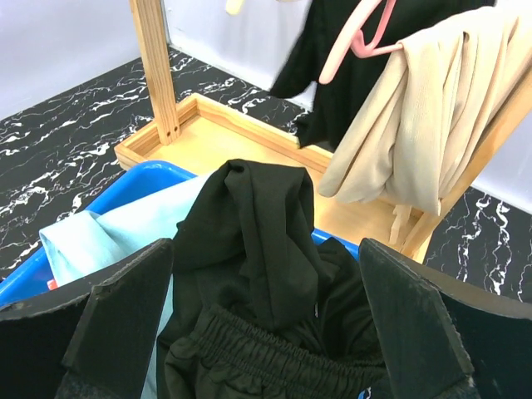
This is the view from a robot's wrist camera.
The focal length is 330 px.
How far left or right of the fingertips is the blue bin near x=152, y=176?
left by 6.8 inches
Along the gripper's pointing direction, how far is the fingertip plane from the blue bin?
10.5 inches
